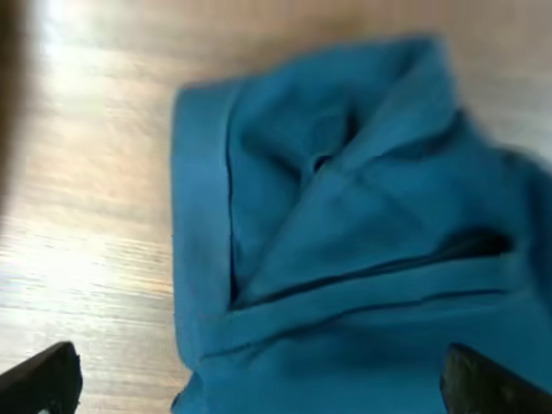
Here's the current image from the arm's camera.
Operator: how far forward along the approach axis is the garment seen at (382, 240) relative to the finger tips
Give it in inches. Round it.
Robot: 4
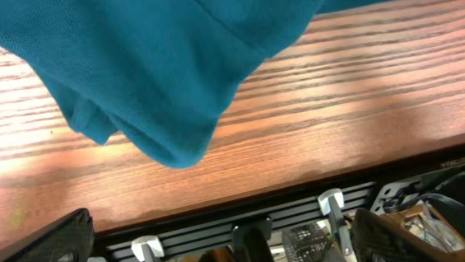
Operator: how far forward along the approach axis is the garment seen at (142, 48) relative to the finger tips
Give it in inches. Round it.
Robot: 3
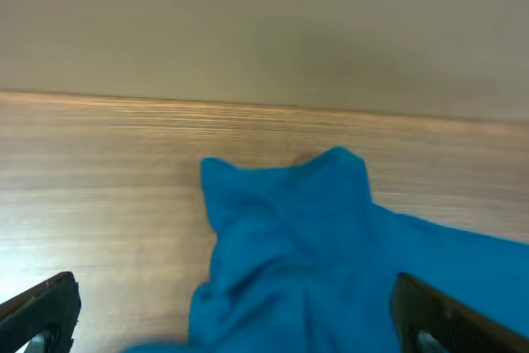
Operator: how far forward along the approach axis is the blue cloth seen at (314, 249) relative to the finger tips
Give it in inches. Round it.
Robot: 6
